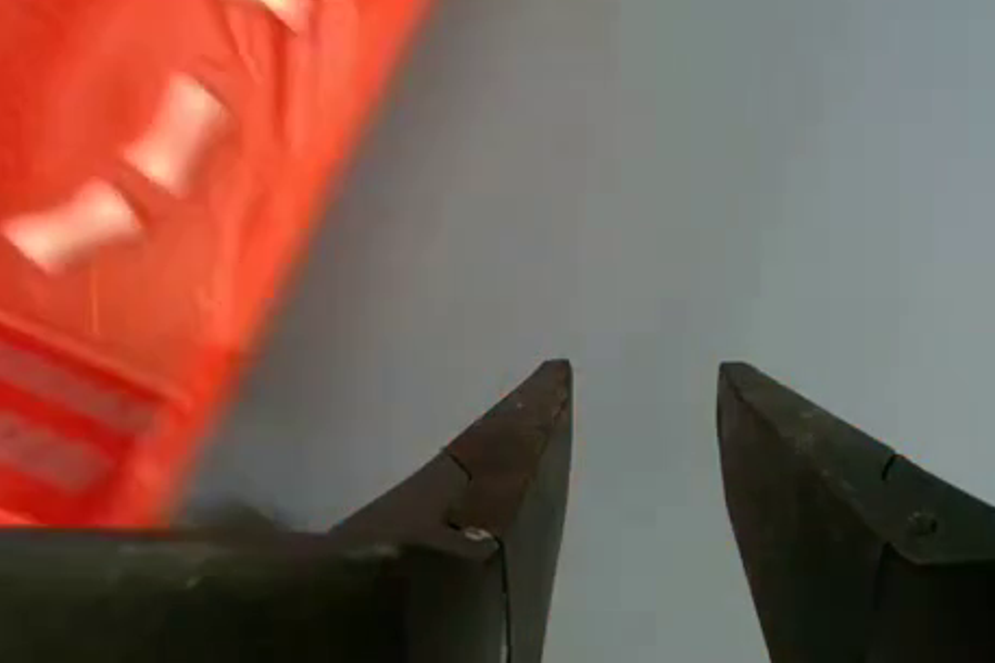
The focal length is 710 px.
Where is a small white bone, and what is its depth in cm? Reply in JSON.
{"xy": [164, 153], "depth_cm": 16.8}
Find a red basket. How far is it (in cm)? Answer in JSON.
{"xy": [53, 29], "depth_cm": 16.7}
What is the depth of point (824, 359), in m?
0.19
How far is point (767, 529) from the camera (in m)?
0.08
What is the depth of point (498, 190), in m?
0.18
